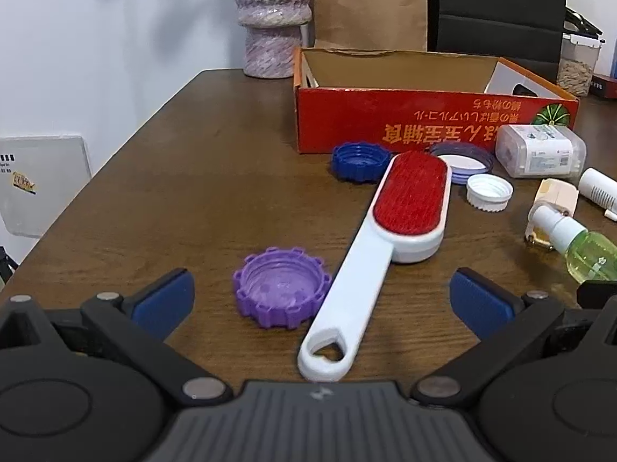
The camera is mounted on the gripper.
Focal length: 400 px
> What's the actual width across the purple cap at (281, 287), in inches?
2.1 in
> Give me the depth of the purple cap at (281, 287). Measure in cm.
22.1 cm
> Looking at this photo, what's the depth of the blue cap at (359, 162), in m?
0.367 m
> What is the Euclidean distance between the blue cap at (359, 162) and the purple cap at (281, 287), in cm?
17.4 cm
